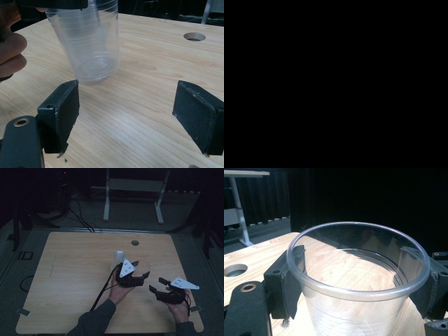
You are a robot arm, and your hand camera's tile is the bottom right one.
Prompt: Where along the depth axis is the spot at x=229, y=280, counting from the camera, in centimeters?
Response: Approximately 31.5 centimeters.

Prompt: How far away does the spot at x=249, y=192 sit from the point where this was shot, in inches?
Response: I'd say 75.8 inches.

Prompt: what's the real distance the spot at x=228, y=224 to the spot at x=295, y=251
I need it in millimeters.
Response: Best guess: 1752 millimeters.

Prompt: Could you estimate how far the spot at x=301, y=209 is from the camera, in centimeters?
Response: That's 140.9 centimeters.

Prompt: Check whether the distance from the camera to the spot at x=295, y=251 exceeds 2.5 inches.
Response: Yes.

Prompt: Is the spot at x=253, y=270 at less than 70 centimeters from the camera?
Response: Yes.

